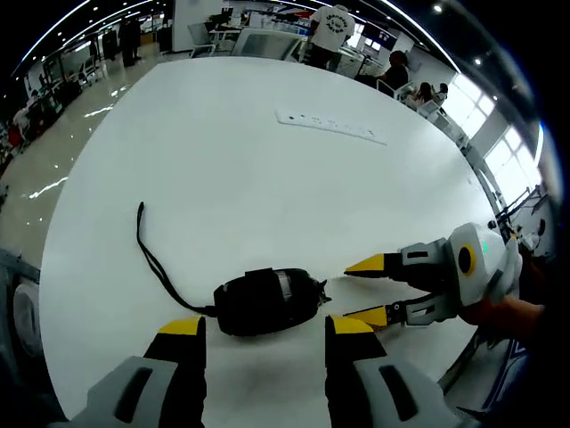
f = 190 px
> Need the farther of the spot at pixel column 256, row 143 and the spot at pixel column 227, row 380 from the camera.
the spot at pixel column 256, row 143
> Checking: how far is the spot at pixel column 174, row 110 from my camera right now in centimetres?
approx. 31.4 cm
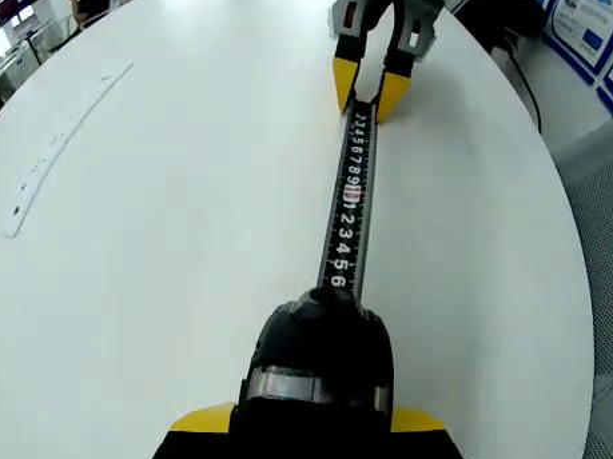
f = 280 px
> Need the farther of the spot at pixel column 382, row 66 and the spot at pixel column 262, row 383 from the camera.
the spot at pixel column 382, row 66
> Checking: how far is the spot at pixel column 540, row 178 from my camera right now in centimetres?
approx. 21.5 cm
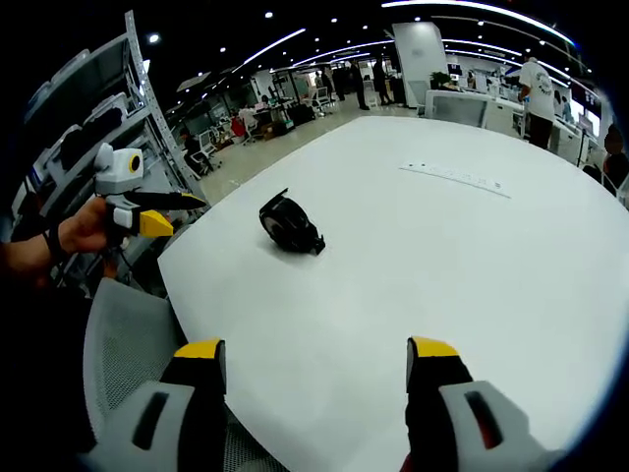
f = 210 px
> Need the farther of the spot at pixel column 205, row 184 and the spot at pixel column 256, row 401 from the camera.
the spot at pixel column 205, row 184
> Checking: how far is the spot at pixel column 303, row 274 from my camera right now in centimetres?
approx. 31.5 cm
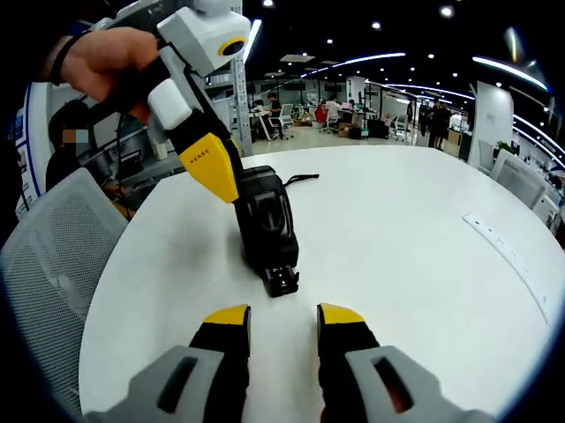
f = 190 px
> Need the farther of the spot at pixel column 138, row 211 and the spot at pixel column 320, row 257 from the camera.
the spot at pixel column 138, row 211
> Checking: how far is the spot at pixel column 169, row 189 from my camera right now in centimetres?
approx. 38.6 cm
